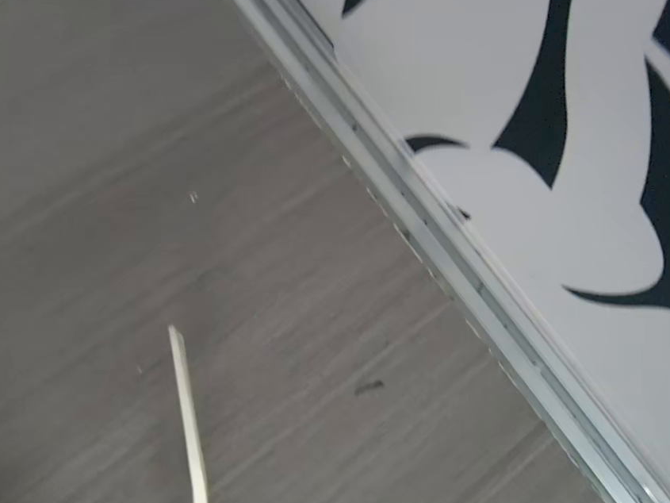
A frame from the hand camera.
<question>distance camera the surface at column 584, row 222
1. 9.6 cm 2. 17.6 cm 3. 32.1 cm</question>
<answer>3. 32.1 cm</answer>
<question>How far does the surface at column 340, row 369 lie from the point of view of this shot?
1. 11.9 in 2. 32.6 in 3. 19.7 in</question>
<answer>1. 11.9 in</answer>
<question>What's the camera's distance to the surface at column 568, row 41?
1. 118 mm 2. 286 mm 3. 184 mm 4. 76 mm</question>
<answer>2. 286 mm</answer>
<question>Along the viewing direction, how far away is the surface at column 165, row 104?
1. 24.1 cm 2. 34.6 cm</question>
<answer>2. 34.6 cm</answer>
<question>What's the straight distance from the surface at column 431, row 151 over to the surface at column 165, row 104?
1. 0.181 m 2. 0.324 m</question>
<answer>1. 0.181 m</answer>
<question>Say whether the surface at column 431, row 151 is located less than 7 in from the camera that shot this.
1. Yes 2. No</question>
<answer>2. No</answer>
